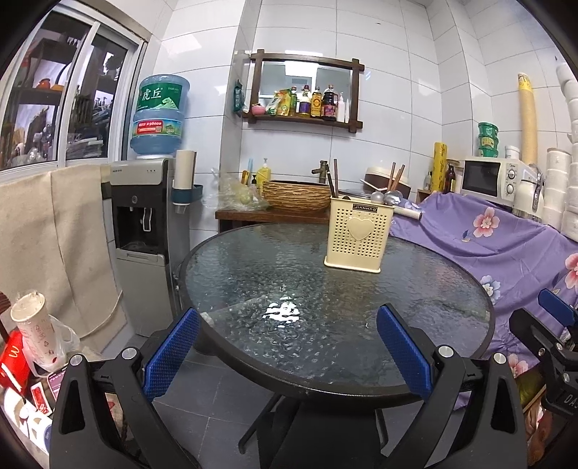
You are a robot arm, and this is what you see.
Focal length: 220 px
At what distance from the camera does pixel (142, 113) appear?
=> About 68.4cm.
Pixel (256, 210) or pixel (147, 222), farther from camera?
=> That would be pixel (256, 210).
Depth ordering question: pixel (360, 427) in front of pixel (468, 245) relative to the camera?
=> yep
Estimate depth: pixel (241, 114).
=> It's about 108.0cm away.
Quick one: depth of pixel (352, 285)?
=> The camera is 42.1cm from pixel (352, 285).
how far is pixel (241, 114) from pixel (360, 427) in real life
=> Approximately 135.3cm.
